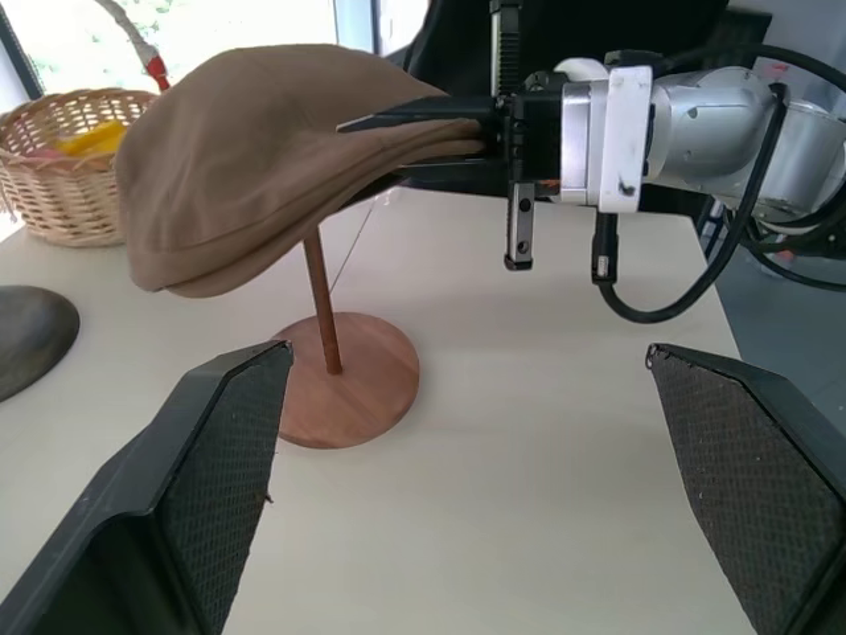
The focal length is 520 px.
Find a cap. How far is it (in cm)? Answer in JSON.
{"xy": [251, 159], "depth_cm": 25.1}
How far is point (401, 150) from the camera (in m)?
0.237
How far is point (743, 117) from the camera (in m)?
0.242
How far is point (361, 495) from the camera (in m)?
0.346
